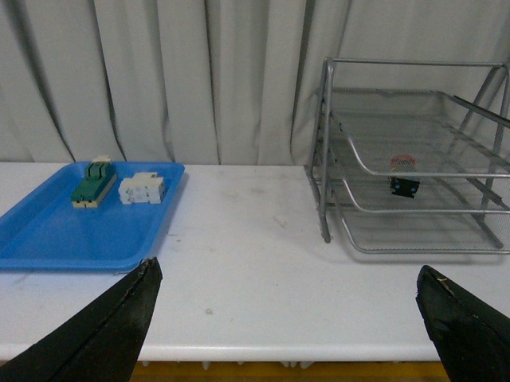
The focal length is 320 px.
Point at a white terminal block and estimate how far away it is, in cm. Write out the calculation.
Location: (142, 190)
Edges: (119, 188), (165, 188)
Apparent size = 165 - 119 = 46 px
Real size ~ 8.6 cm
Distance = focal length * real size / apparent size = 320 * 8.6 / 46 = 59.8 cm
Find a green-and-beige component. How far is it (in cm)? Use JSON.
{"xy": [92, 181], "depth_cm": 64.2}
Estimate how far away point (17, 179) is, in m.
0.70
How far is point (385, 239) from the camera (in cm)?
52.6
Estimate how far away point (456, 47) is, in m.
0.61
